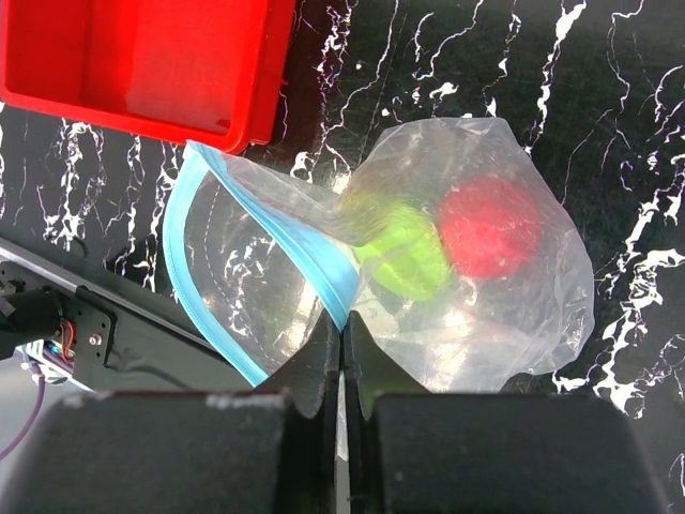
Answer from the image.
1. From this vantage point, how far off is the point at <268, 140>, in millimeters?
Somewhere near 401 millimeters.
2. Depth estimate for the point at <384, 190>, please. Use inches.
Depth: 14.2 inches.
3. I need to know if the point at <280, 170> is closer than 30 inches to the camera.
yep
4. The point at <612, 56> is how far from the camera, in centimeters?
About 31.2 centimeters.
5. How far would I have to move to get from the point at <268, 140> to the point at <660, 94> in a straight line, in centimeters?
The distance is about 32.2 centimeters.
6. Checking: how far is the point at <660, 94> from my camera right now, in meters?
It's about 0.306 meters away.
